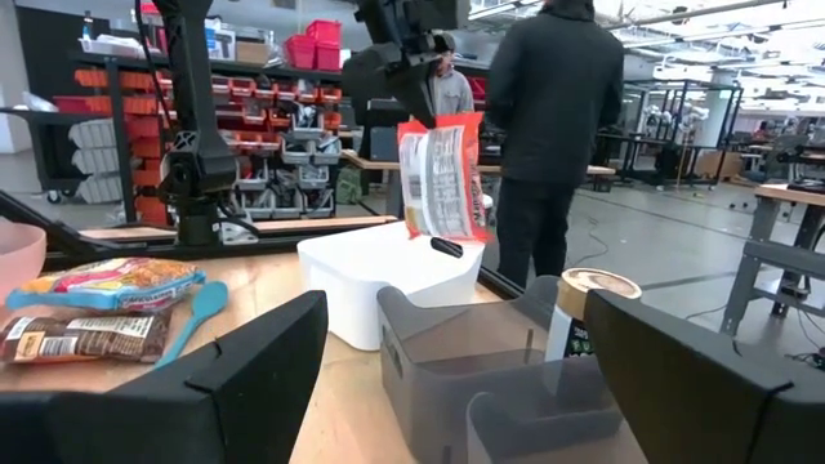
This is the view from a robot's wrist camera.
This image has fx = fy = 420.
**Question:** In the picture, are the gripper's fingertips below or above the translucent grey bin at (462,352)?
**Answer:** above

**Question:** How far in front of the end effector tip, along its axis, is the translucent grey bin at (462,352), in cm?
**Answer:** 25.1 centimetres

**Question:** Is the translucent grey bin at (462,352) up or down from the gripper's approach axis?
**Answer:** down

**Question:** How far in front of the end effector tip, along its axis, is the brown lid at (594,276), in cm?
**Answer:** 20.6 centimetres

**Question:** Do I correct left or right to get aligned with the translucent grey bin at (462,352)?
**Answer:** right

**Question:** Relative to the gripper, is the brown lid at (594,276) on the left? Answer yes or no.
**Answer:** no

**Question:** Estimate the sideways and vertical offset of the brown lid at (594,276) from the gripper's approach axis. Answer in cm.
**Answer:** 13.4 centimetres to the right / 9.3 centimetres down

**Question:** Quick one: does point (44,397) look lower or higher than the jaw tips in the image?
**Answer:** lower

